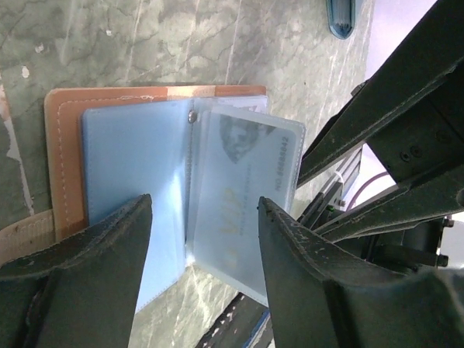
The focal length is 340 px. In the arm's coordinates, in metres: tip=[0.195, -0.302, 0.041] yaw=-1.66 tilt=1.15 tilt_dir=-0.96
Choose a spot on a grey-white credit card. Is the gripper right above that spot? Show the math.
Grey-white credit card: pixel (251, 147)
Going straight down, the gripper lands at: (161, 193)
Offset right in the image ≈ 0.017 m
Offset up in the image ≈ 0.024 m
Image right, in the arm's axes = (cos(yaw), sin(yaw)) = (cos(-1.66), sin(-1.66)) = (-0.089, -0.996)
Image up, in the arm's axes = (-sin(yaw), cos(yaw)) = (0.996, -0.089)
Move = offset right × image right + offset up × image up = 0.017 × (-0.089, -0.996) + 0.024 × (0.996, -0.089) = (0.022, -0.019) m
New position = tip + move = (0.195, -0.302) + (0.022, -0.019) = (0.217, -0.321) m
Distance to move = √(0.022² + (-0.019)²) = 0.029 m
Lined up (within 0.02 m)? 0.029 ≥ 0.02, so no
